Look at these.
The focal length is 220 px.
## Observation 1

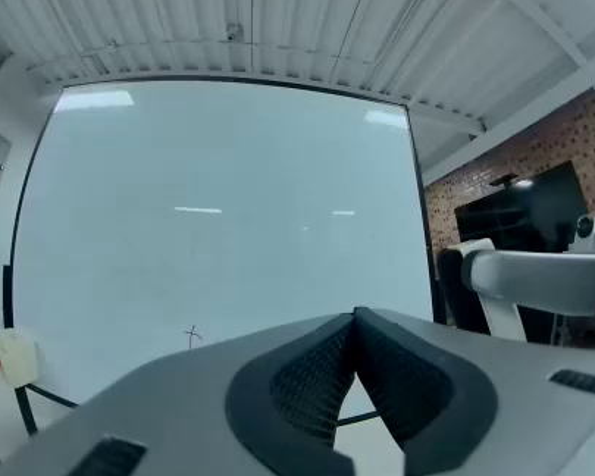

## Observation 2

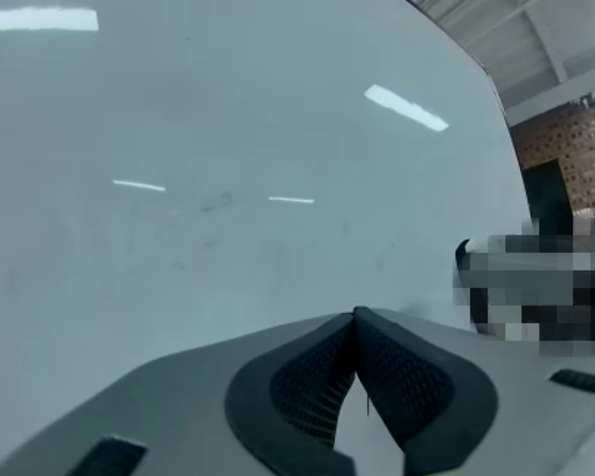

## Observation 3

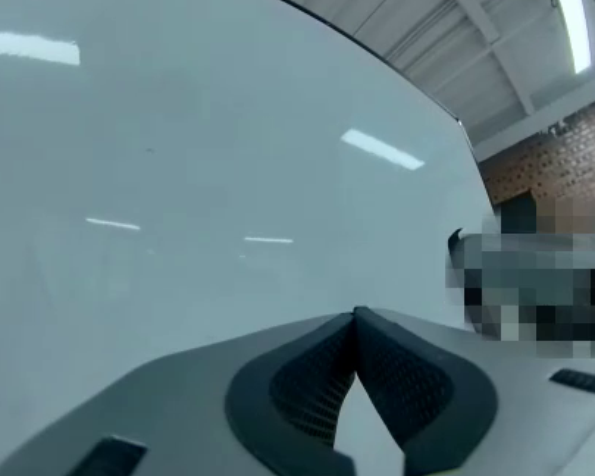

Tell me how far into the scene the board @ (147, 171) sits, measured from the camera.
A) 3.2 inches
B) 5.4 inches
B

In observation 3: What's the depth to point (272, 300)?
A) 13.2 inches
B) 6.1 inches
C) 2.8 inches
B

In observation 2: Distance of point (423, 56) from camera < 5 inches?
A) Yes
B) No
B

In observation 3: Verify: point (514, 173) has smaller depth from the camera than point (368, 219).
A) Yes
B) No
B

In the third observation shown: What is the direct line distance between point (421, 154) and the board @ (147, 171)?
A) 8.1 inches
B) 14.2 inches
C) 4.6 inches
B

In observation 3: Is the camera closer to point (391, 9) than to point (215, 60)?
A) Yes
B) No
B

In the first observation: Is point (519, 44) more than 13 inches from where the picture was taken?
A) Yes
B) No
A

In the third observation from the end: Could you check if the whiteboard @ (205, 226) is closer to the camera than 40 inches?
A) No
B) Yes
B

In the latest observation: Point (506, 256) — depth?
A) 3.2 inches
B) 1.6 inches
A

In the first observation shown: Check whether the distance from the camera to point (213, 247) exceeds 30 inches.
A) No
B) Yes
A

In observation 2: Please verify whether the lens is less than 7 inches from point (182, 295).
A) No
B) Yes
B

